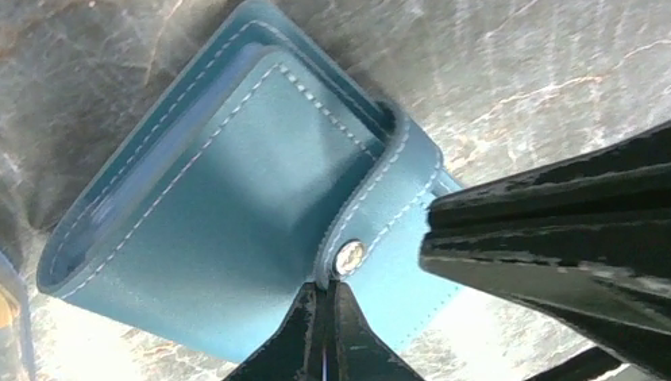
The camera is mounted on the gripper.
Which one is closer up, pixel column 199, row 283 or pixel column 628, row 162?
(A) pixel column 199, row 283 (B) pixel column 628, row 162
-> (B) pixel column 628, row 162
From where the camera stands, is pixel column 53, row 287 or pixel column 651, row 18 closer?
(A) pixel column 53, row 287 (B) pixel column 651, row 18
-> (A) pixel column 53, row 287
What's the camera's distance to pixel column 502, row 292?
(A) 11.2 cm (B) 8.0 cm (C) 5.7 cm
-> (A) 11.2 cm
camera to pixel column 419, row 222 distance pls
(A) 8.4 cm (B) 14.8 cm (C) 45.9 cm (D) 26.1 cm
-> (B) 14.8 cm
